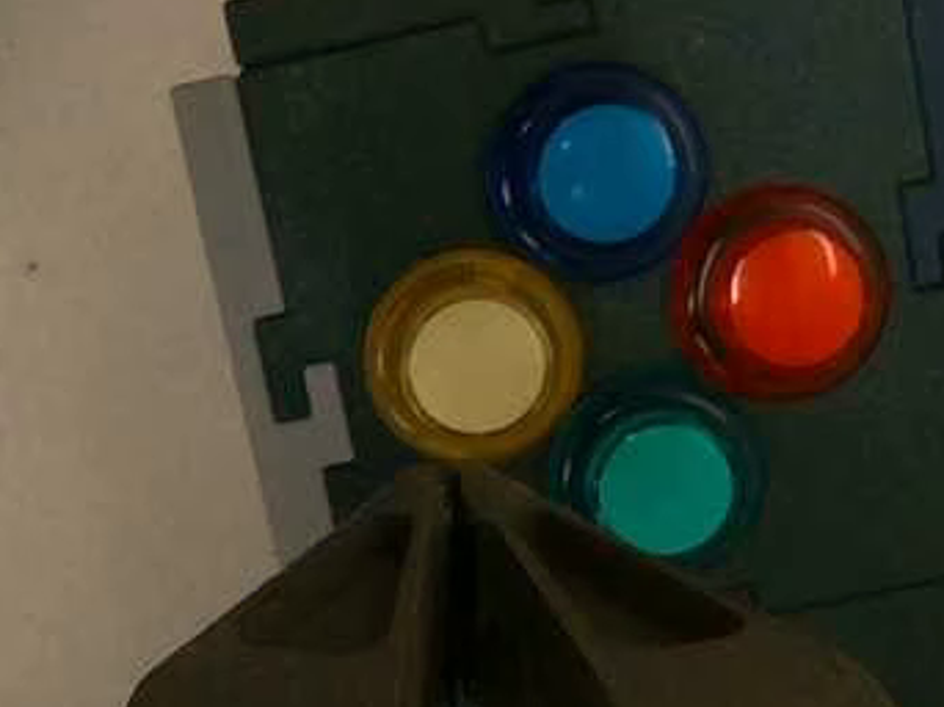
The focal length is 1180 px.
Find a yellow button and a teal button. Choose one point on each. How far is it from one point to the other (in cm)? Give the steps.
Yellow button: at (473, 354), depth ~ 17.3 cm
Teal button: at (661, 481), depth ~ 17.3 cm
Offset across the image ~ 3.4 cm
Depth offset = 17.3 - 17.3 = 0.0 cm
Distance = sqrt(offset across the image**2 + depth offset**2) = sqrt(3.4**2 + 0.0**2) = 3.4 cm
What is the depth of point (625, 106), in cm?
16.6
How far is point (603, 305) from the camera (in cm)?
17.8
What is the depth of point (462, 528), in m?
0.13
